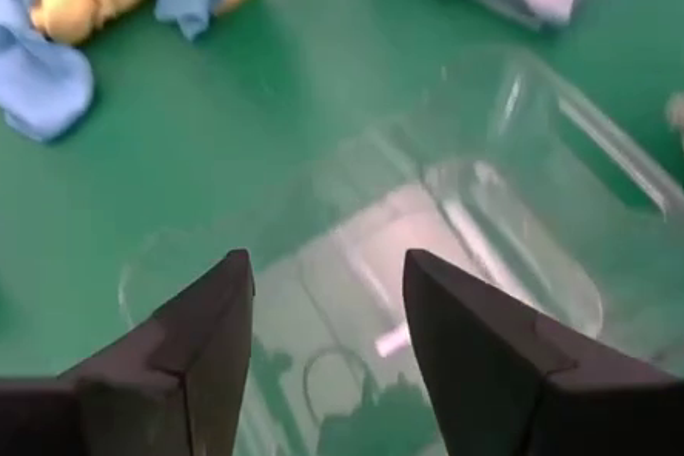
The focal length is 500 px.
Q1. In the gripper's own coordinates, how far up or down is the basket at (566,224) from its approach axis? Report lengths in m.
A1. 0.079 down

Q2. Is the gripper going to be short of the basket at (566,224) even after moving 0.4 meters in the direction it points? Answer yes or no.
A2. no

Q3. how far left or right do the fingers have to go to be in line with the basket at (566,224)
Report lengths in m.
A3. 0.172 to the right

